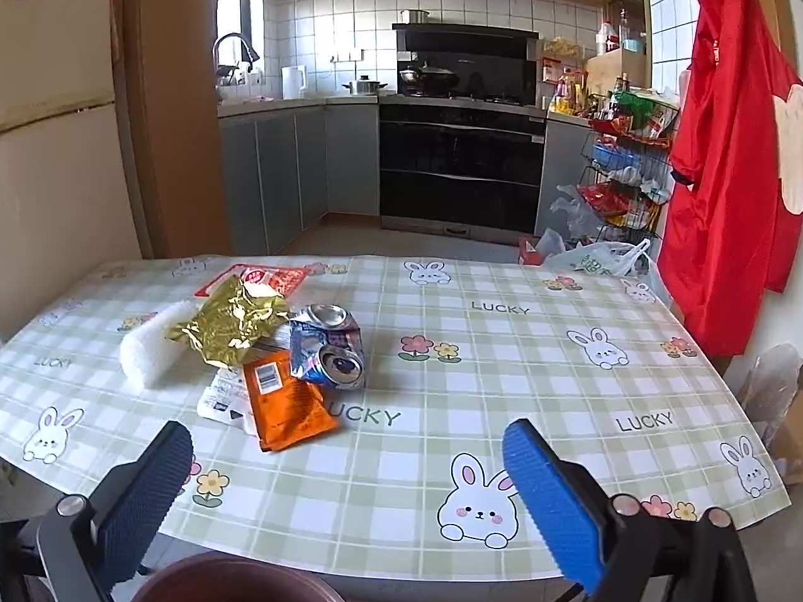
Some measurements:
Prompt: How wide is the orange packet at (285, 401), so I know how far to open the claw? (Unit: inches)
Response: 3.0 in

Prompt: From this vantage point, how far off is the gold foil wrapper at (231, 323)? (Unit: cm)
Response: 45.6 cm

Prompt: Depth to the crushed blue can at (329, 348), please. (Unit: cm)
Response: 41.2 cm

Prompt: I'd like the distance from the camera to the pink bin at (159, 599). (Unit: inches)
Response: 12.1 in

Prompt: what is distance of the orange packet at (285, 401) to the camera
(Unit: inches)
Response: 15.2 in

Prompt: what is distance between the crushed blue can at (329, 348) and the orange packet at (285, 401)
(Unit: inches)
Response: 2.9 in

